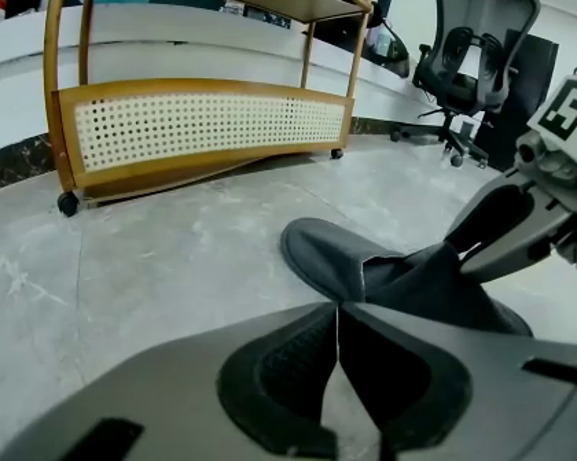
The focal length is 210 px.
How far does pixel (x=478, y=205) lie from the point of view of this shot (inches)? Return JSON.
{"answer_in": 5.7}
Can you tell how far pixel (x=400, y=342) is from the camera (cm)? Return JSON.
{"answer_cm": 6.4}
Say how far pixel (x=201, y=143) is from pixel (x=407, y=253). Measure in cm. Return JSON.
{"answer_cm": 40.7}
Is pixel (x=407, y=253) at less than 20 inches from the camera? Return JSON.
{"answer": true}
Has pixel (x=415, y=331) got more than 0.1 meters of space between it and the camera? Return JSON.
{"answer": false}
